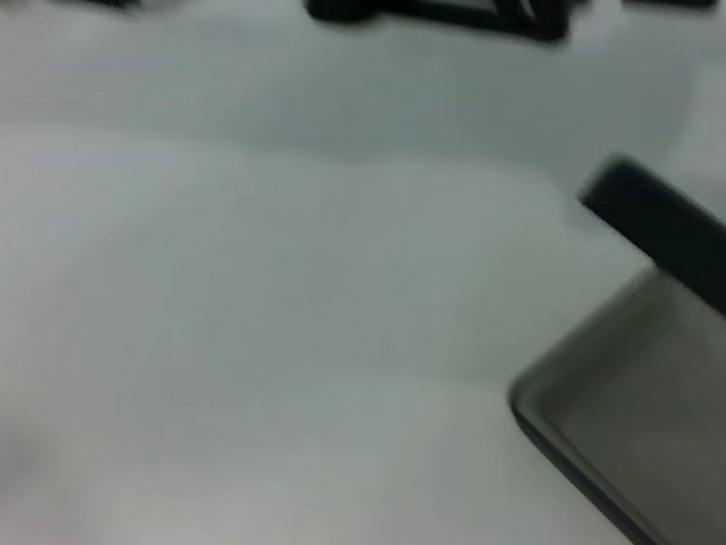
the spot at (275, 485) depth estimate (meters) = 0.34
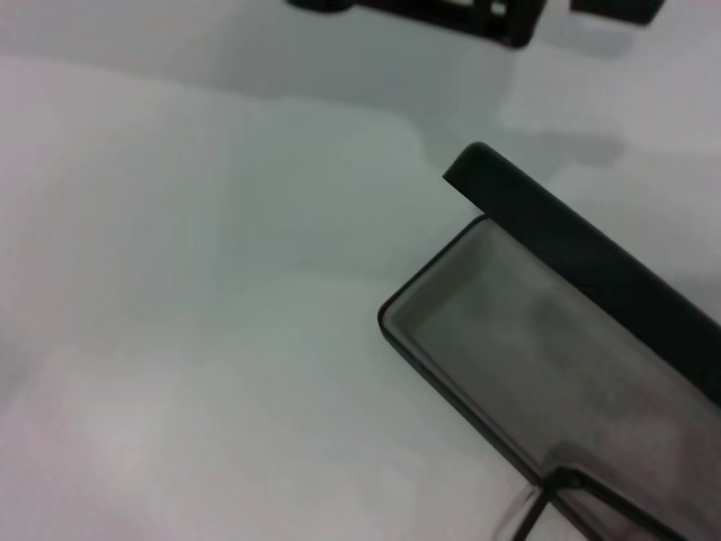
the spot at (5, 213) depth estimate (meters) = 0.30
